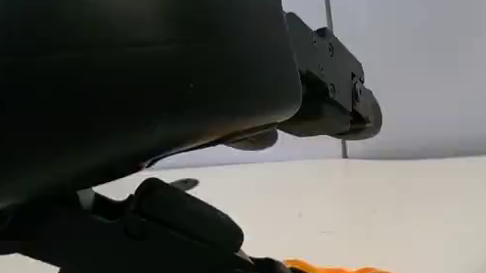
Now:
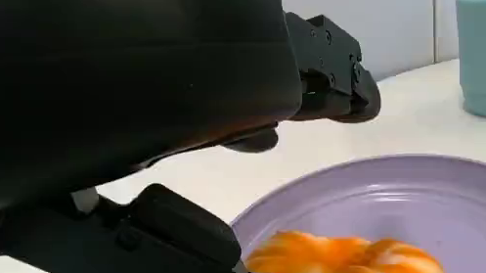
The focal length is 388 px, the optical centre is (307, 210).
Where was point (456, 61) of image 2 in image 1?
out of view
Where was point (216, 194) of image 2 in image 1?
[466, 221]
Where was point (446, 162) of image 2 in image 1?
out of view
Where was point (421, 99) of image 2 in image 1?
out of view
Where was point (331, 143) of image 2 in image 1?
out of view
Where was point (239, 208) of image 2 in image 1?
out of view
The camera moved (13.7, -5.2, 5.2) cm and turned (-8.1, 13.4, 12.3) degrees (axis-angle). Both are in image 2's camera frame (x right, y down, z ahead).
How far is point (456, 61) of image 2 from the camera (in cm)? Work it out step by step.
Match in image 1: out of view, so can't triangulate
Estimated depth ≈ 46.7 cm
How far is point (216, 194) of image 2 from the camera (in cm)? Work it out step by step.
Match in image 1: (466, 221)
Lens distortion: small
Without the rotation = (466, 221) rotated by (8.1, -13.4, -12.3) degrees = (362, 144)
Shift in x = 362 - 216 = 146 px
Pixels from centre = 362 - 307 = 55 px
Depth = (focal length · move right - pixels from centre · move ahead) / shift = (388 · 13.7 - 55 · 5.2) / 146 = (5315.6 - 286) / 146 = 5029.6 / 146 = 34.4 cm
